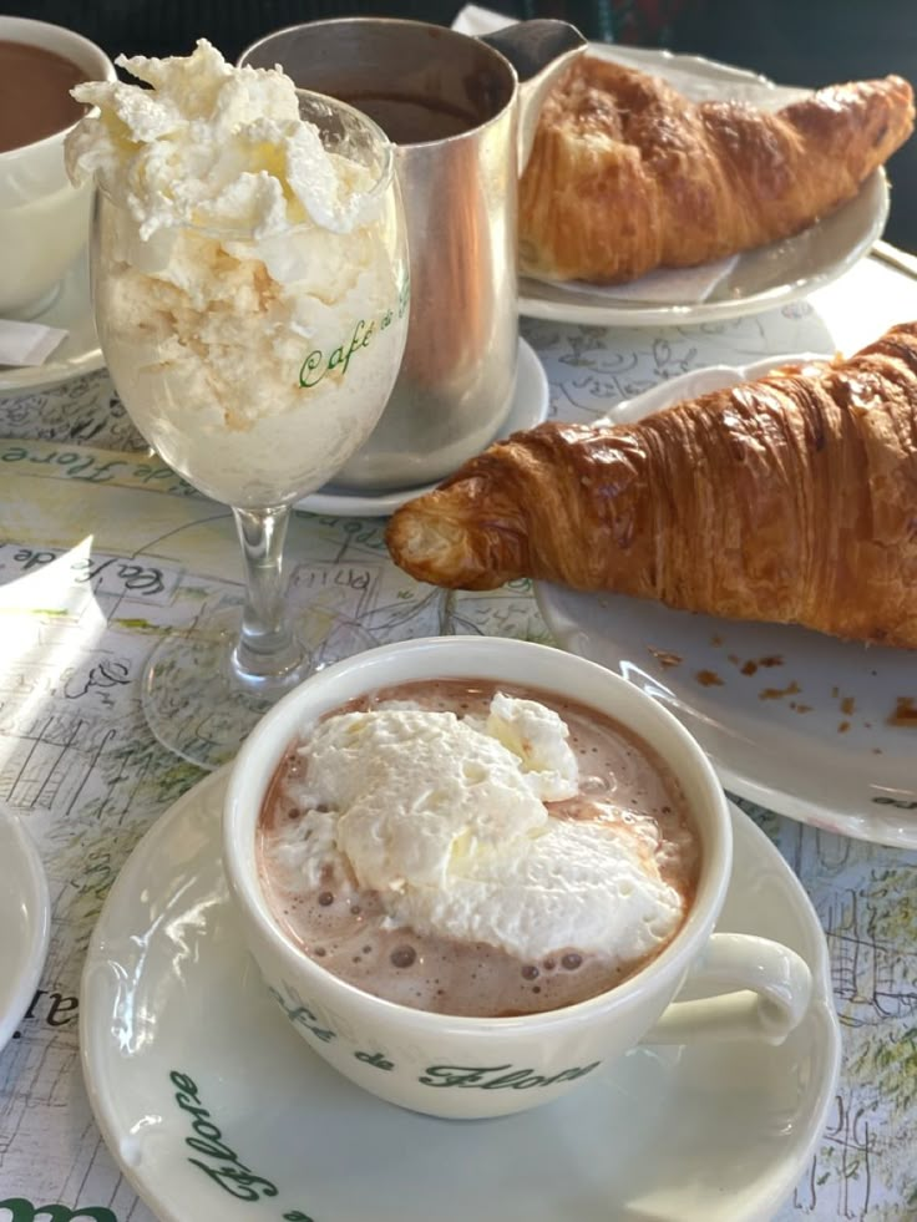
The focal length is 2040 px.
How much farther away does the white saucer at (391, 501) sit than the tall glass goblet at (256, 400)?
About 102 mm.
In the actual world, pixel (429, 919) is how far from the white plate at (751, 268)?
Roughly 342 mm.
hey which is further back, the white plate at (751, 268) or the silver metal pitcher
It's the white plate.
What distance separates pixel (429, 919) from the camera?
It's 375 mm away.
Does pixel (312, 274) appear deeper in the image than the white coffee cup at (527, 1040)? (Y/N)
Y
